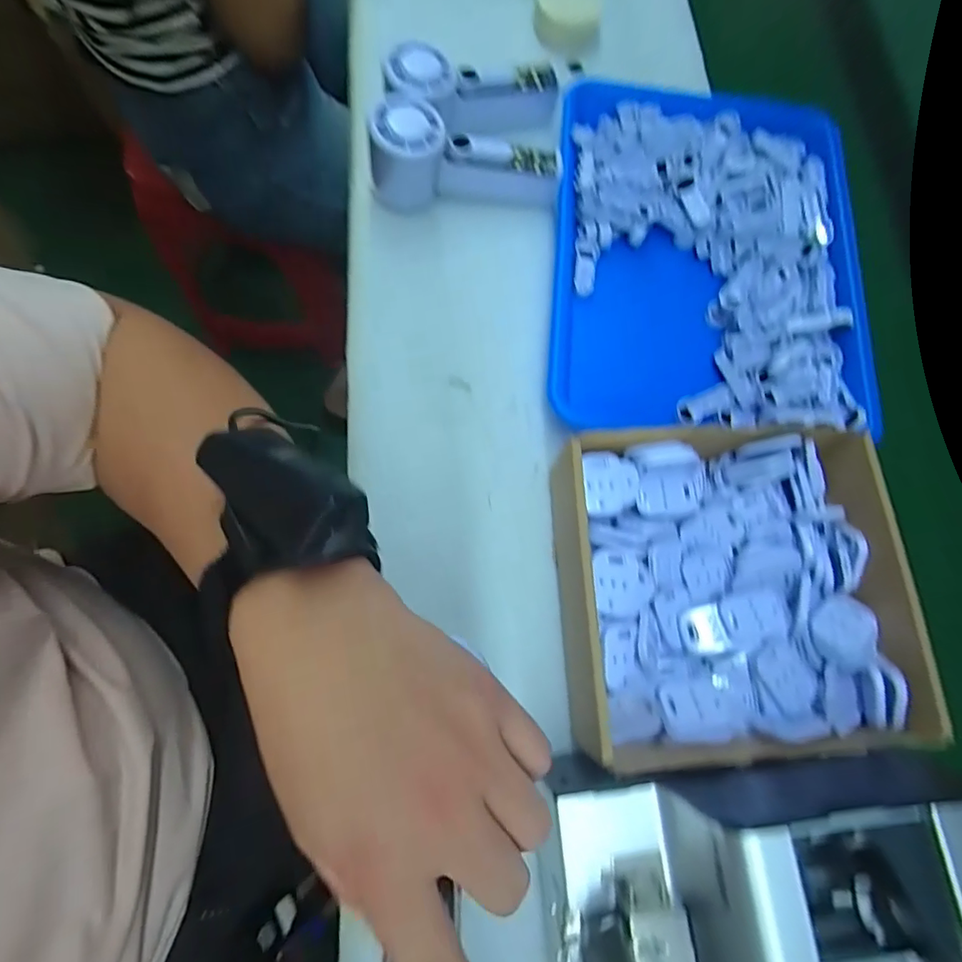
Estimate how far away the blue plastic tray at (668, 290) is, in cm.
41.6
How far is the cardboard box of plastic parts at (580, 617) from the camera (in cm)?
32.4
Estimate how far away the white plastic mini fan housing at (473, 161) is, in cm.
40.9
